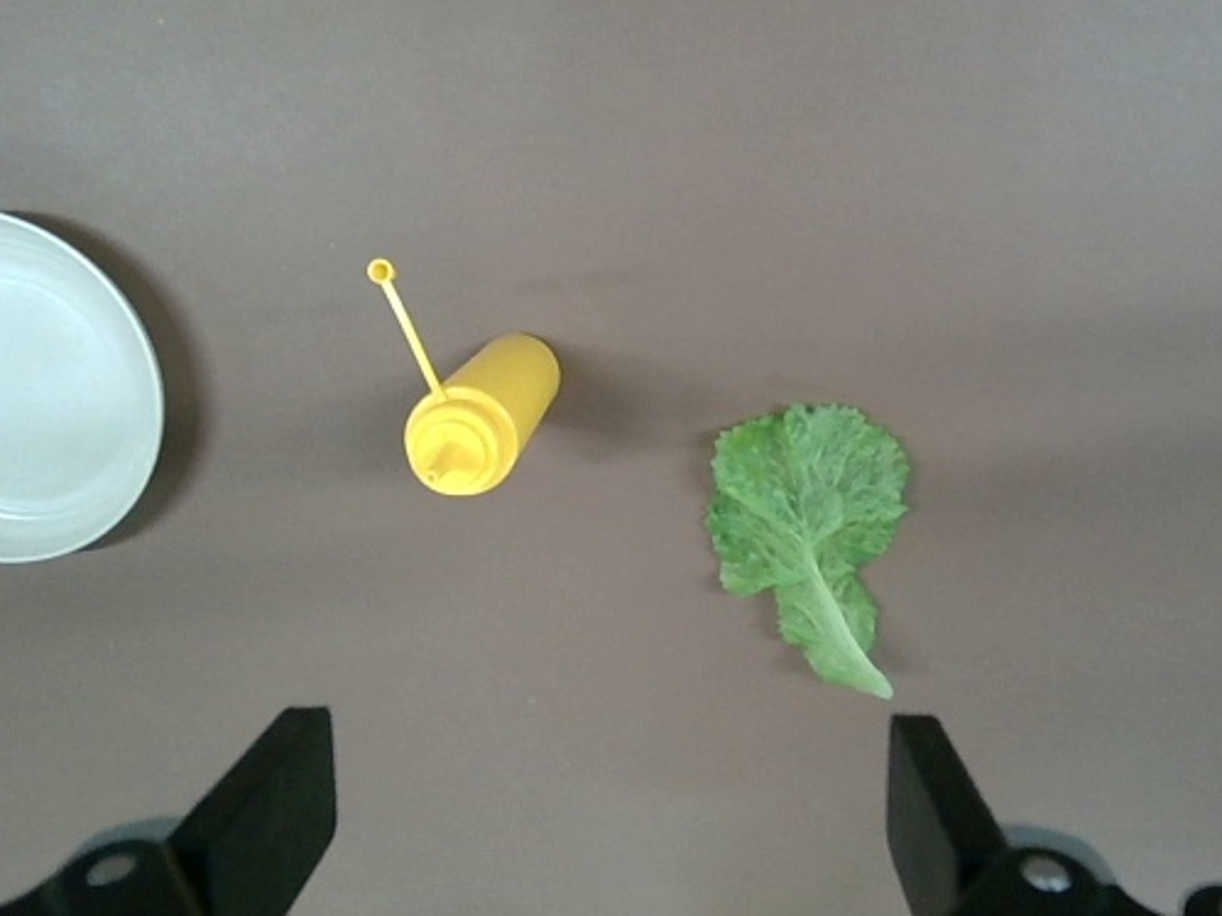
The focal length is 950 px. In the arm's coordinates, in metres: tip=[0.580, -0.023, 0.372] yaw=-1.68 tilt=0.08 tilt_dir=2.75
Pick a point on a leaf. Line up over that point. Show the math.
Leaf: pixel (809, 478)
Spot straight below the gripper: (670, 372)
Gap right in the picture ≈ 0.077 m
Gap up in the picture ≈ -0.057 m
Picture right, in the arm's axes = (cos(yaw), sin(yaw)) = (cos(-1.68), sin(-1.68)) = (-0.109, -0.994)
Picture up, in the arm's axes = (-sin(yaw), cos(yaw)) = (0.994, -0.109)
Move = gap right × picture right + gap up × picture up = 0.077 × (-0.109, -0.994) + (-0.057) × (0.994, -0.109) = (-0.065, -0.070) m
New position = tip + move = (0.580, -0.023) + (-0.065, -0.070) = (0.515, -0.093) m
Length of the move = √((-0.065)² + (-0.070)²) = 0.096 m
Already lined up (within 0.02 m)? 0.096 ≥ 0.02, so no
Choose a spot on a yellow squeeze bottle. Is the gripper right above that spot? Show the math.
Yellow squeeze bottle: pixel (466, 434)
Spot straight below the gripper: (670, 372)
Gap right in the picture ≈ -0.078 m
Gap up in the picture ≈ 0.002 m
Picture right, in the arm's axes = (cos(yaw), sin(yaw)) = (cos(-1.68), sin(-1.68)) = (-0.109, -0.994)
Picture up, in the arm's axes = (-sin(yaw), cos(yaw)) = (0.994, -0.109)
Move = gap right × picture right + gap up × picture up = -0.078 × (-0.109, -0.994) + 0.002 × (0.994, -0.109) = (0.010, 0.077) m
New position = tip + move = (0.580, -0.023) + (0.010, 0.077) = (0.590, 0.054) m
Length of the move = √(0.010² + 0.077²) = 0.078 m
Lined up (within 0.02 m)? 0.078 ≥ 0.02, so no
